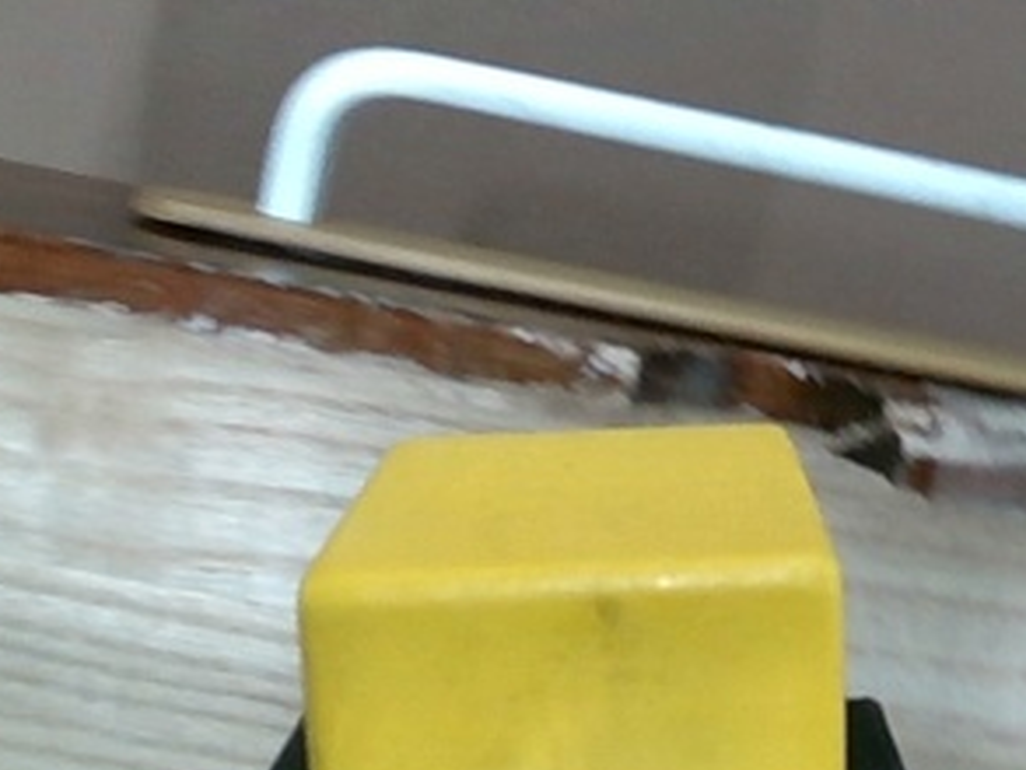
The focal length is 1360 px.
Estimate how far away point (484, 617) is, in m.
0.130
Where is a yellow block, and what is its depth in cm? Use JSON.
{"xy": [569, 736], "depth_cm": 13.1}
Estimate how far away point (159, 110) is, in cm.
35.3
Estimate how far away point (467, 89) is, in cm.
21.3
